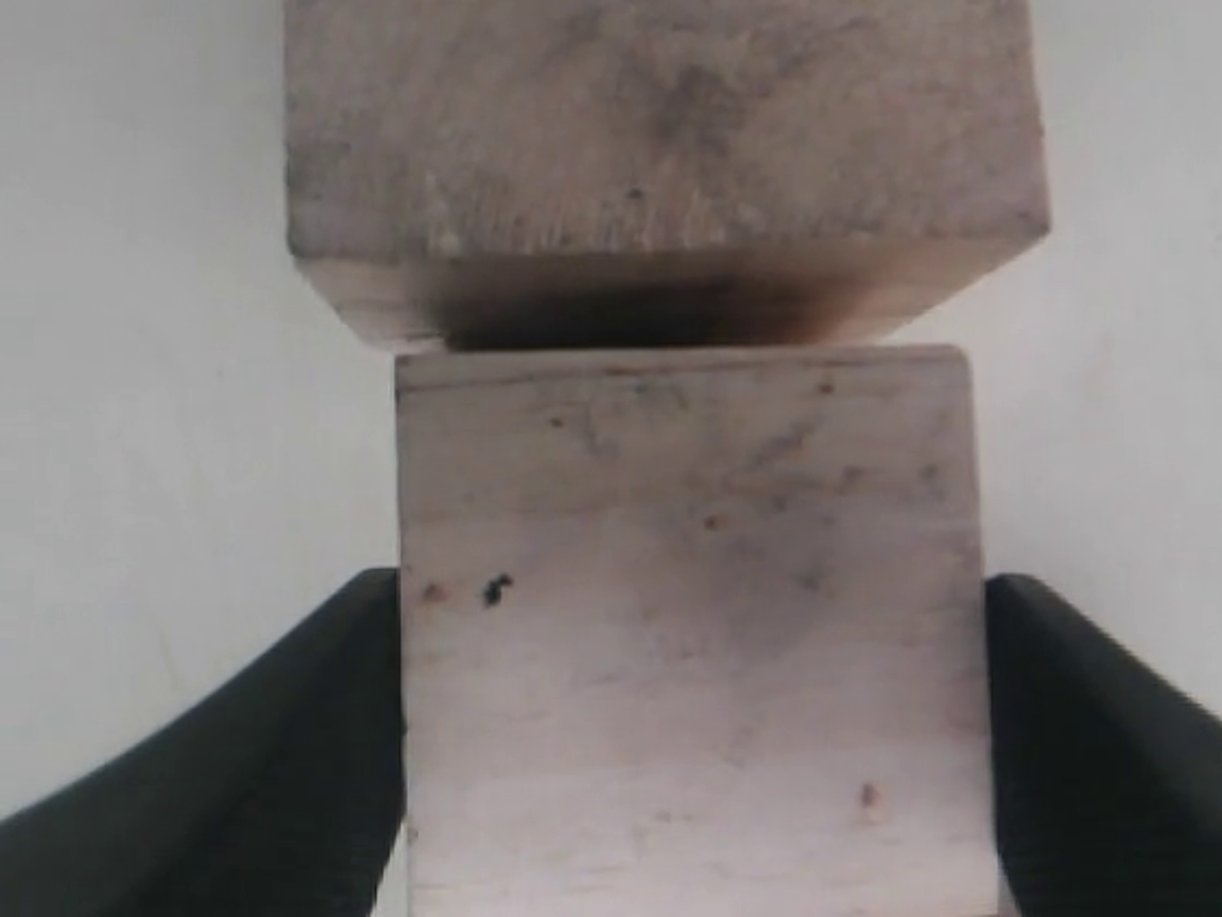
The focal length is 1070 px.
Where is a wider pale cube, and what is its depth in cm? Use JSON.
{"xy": [693, 567], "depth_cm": 9.4}
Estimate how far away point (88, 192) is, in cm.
18.3
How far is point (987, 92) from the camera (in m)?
0.077
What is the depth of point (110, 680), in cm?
17.1
